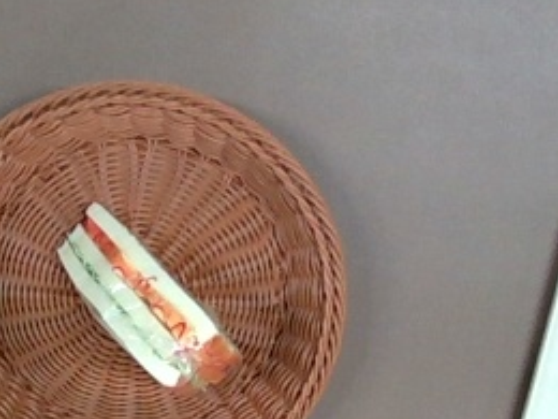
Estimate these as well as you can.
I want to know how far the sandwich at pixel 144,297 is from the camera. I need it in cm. 54.1 cm
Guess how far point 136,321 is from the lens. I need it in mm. 538 mm
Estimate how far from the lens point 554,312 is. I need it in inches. 24.7 in
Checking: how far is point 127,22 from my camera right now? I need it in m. 0.582 m
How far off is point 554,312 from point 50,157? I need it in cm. 38.2 cm
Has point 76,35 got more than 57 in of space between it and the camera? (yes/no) No
